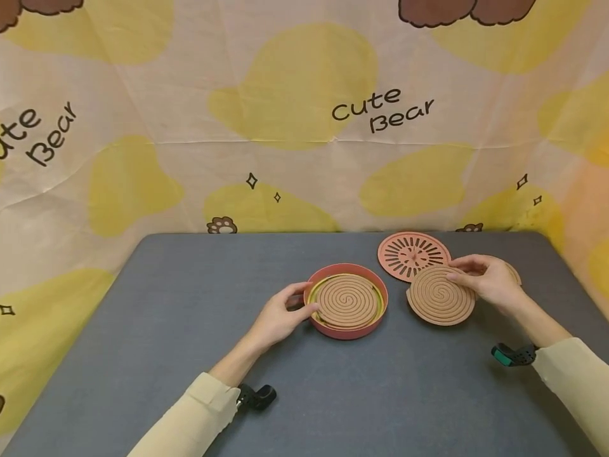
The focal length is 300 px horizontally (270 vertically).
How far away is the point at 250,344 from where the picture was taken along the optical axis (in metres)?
0.464

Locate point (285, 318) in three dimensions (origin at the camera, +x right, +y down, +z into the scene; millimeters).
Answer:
(-31, 166, 500)

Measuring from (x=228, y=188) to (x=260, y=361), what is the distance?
1.336 feet

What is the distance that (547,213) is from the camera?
67.9 centimetres

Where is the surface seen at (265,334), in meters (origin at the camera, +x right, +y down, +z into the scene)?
(-0.061, 0.184, 0.475)

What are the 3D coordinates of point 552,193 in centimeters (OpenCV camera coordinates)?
(55.9, -8.7, 63.1)

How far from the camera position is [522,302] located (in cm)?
43.4

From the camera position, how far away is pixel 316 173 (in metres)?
0.660

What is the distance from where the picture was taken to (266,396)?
0.459 m

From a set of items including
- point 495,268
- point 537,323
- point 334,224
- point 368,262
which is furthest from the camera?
point 334,224

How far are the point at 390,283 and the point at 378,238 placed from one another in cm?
16.7

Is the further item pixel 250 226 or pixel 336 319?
pixel 250 226

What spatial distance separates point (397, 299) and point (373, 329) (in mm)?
92

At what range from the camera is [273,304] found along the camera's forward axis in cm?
52.0

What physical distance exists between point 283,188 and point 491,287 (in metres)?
0.467

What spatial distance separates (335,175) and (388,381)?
0.452m

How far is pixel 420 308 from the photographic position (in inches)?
21.49

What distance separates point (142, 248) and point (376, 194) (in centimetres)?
58.1

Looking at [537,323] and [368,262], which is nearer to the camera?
[537,323]

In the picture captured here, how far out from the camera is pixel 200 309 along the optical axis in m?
0.632

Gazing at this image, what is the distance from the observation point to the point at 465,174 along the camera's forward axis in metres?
0.611

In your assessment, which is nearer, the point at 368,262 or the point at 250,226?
the point at 368,262

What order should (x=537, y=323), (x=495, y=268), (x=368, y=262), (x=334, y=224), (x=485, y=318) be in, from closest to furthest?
(x=537, y=323), (x=495, y=268), (x=485, y=318), (x=368, y=262), (x=334, y=224)
